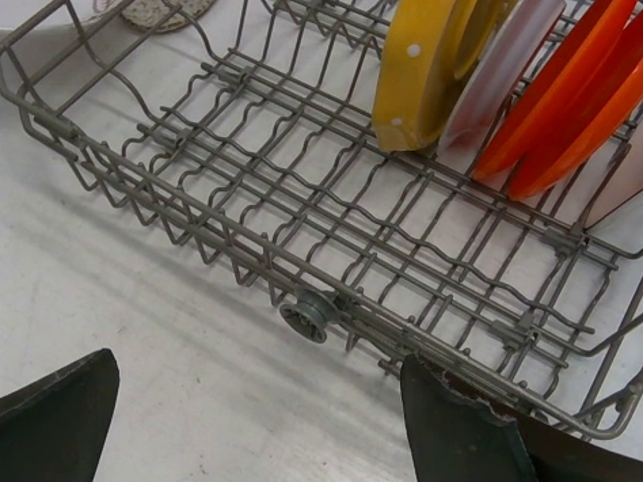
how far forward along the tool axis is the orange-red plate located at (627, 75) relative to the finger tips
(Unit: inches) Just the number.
7.1
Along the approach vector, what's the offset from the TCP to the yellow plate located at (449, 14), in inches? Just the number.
8.2
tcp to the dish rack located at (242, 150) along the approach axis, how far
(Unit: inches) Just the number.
11.0
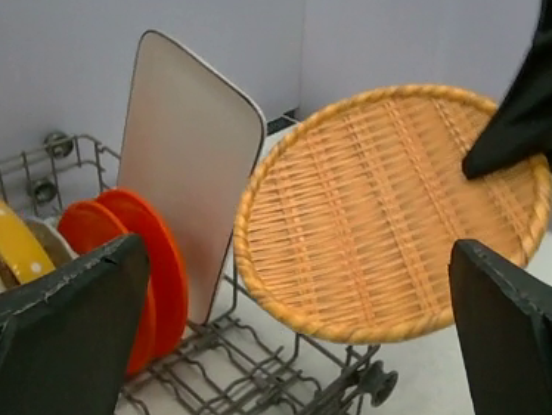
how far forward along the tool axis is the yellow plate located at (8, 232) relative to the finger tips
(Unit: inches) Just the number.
5.0
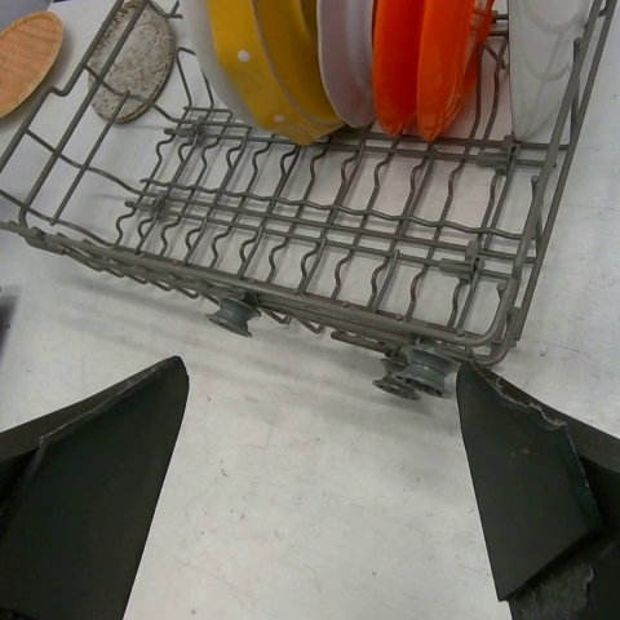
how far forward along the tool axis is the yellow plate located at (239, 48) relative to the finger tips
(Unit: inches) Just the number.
8.7
